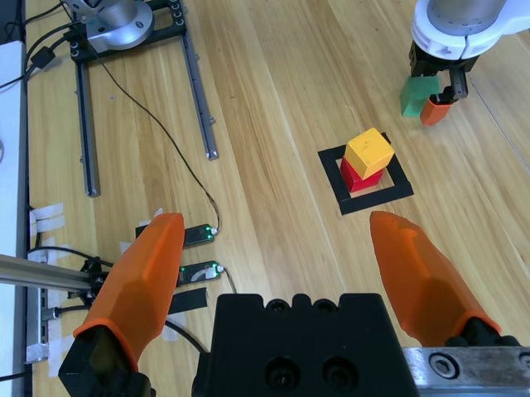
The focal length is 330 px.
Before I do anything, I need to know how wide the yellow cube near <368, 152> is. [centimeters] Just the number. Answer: 4.8
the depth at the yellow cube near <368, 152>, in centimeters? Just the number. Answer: 37.8
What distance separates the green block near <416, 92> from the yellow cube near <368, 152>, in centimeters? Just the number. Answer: 14.0
